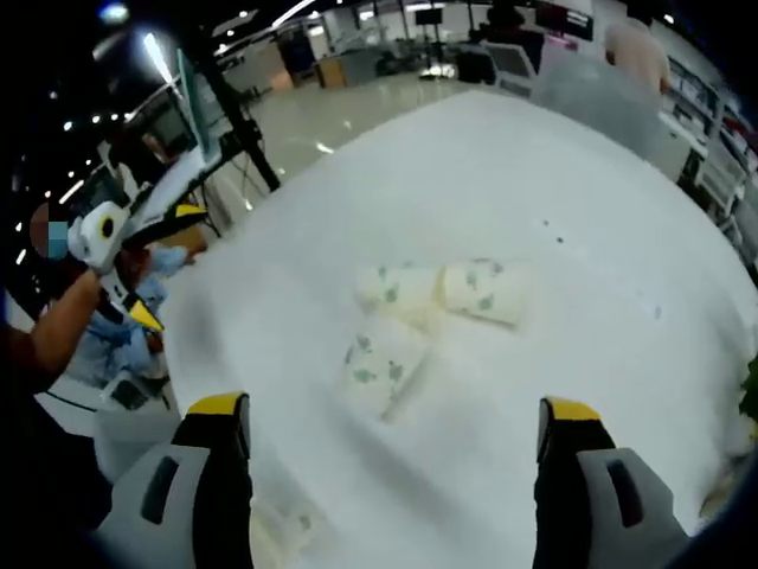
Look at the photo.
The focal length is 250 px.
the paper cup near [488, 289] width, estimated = 5.6 centimeters.
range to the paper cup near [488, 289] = 21.8 centimeters.
